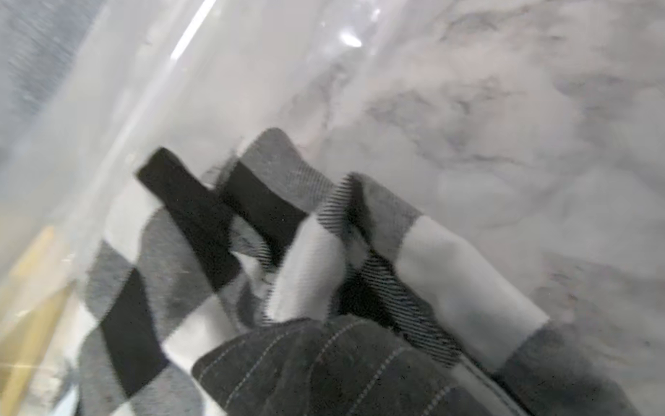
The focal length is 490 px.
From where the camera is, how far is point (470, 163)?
0.207 meters

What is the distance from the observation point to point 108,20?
49.6 centimetres

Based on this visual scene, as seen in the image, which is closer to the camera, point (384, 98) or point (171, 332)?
point (171, 332)

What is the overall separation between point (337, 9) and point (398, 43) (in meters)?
0.057

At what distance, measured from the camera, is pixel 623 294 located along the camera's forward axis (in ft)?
0.522

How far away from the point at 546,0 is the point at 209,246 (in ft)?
0.553

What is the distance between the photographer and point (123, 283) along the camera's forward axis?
0.673 ft

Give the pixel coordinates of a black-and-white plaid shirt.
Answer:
(155, 367)

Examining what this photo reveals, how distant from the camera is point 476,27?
0.235 meters

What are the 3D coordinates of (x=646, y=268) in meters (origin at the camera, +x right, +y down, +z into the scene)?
(0.096, 0.019, 0.159)

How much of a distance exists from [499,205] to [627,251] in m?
0.045

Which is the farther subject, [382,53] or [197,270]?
[382,53]

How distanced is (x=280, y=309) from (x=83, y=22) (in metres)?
0.518

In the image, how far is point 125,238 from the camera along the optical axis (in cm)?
20.8

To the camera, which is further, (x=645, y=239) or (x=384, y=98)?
(x=384, y=98)

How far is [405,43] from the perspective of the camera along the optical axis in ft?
0.838

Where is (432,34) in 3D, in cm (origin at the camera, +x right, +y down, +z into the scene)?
(4.6, -7.6, 24.9)

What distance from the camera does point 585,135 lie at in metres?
0.188
